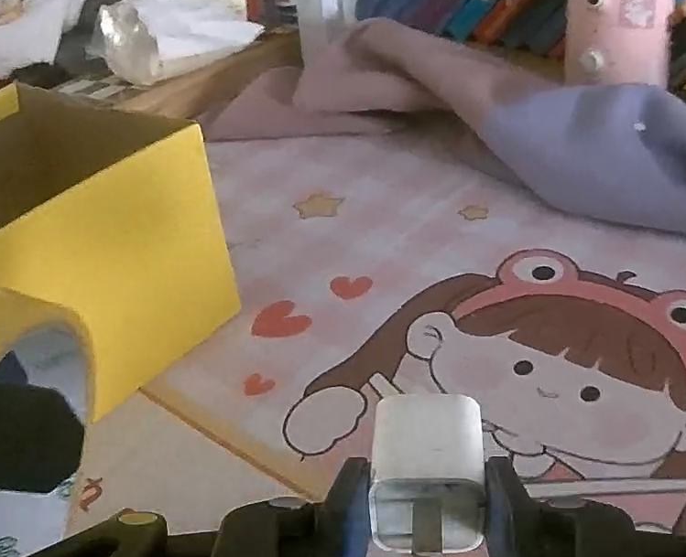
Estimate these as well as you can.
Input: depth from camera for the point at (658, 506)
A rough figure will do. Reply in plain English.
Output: Roughly 26 cm from the viewpoint.
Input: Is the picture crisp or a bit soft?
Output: It looks a bit soft and grainy, especially toward the background.
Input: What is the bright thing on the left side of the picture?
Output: It is a yellow box-like container with an open top and a curved cutout in the front.
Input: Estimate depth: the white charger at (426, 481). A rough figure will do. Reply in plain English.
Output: That's 12 cm.
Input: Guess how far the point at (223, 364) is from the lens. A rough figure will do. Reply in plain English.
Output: Depth: 36 cm.
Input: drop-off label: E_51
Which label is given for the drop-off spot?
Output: The drop-off label is E_51.
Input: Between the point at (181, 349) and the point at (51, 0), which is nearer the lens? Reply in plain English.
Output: The nearer one is the point at (181, 349).
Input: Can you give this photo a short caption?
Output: Robot gripper over a cartoon-print mat
